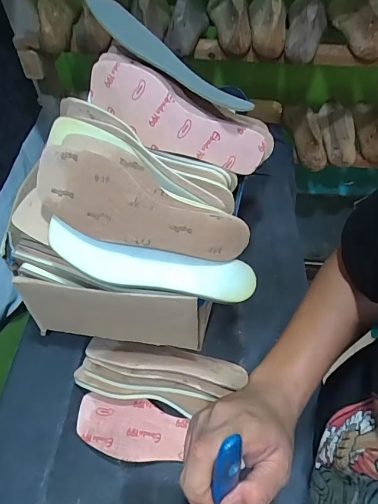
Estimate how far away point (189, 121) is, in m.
0.475
